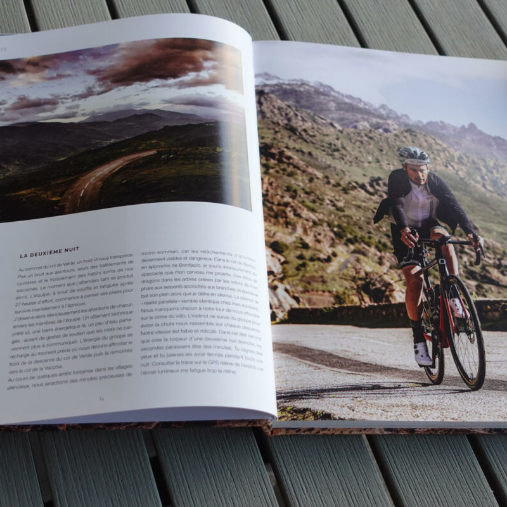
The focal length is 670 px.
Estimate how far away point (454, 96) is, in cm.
50.9
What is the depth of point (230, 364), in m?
0.384
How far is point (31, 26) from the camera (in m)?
0.506
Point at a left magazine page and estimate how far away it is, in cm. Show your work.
Location: (98, 234)
Endpoints: (50, 419), (153, 18)
Apparent size = √((153 − 50)² + (419 − 18)²) = 414 px
True size ≈ 26.0 cm
Depth = focal length × true size / apparent size = 670 × 26.0 / 414 = 42.1 cm
